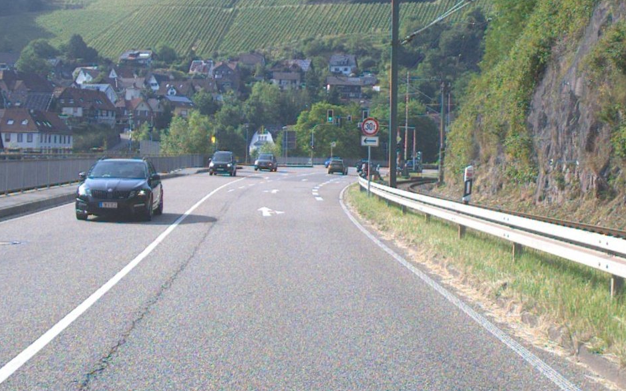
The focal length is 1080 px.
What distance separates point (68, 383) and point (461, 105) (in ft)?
182

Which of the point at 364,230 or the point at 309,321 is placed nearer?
the point at 309,321

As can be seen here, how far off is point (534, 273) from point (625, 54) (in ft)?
76.9

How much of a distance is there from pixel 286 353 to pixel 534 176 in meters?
37.5

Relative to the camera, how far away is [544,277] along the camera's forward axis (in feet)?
38.7

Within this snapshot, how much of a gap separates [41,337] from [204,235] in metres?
12.3

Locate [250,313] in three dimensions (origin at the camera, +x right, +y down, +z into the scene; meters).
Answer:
(-0.62, 1.12, 10.80)

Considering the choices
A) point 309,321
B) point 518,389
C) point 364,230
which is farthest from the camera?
point 364,230

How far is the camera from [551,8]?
4815 centimetres

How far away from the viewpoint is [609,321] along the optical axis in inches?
331

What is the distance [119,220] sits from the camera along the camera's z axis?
25.9 m

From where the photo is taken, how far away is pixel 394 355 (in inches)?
342

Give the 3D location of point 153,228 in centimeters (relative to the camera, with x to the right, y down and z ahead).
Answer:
(-345, 68, 2346)

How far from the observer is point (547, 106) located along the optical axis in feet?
145

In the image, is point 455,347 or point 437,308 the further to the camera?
point 437,308

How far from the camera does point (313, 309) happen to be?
1124 cm

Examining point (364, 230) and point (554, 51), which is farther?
point (554, 51)

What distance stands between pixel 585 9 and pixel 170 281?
31876 mm

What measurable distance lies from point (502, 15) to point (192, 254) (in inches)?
1916

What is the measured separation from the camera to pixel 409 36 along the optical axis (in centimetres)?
3801

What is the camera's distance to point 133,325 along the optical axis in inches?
398

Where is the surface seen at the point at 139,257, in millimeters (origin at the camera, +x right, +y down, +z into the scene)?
(-2677, 913, 16674)

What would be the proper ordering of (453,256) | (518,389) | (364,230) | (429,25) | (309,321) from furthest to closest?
(429,25) > (364,230) > (453,256) > (309,321) > (518,389)
